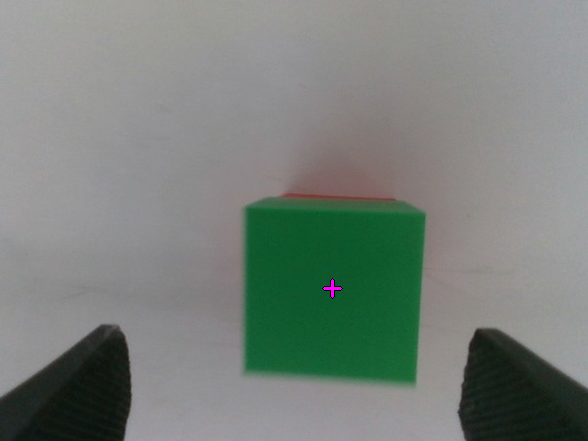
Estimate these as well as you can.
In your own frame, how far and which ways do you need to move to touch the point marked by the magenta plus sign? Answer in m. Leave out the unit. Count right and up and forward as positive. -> 0.012, 0.007, 0.027
